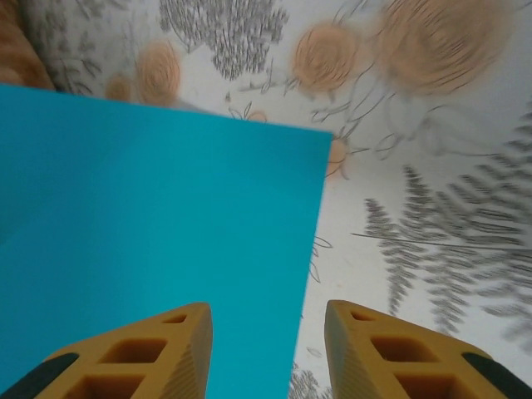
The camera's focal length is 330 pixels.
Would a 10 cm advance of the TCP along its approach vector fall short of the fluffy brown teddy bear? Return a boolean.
true
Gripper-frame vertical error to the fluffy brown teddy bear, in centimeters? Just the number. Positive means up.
5.6
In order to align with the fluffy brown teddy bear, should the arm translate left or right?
left
